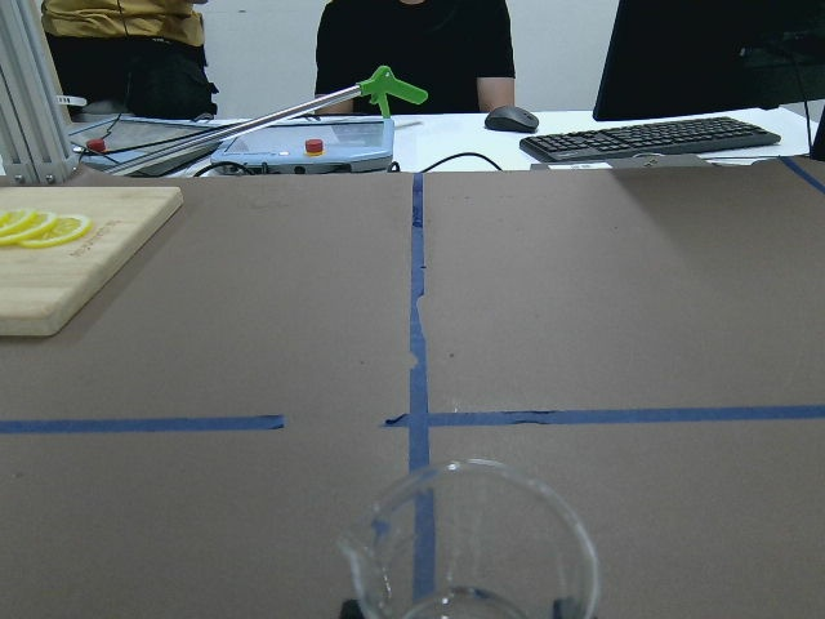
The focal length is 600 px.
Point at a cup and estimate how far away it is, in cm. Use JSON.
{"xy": [468, 540], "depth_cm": 24.9}
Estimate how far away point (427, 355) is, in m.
0.37
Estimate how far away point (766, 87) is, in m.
0.74
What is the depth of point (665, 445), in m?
0.30
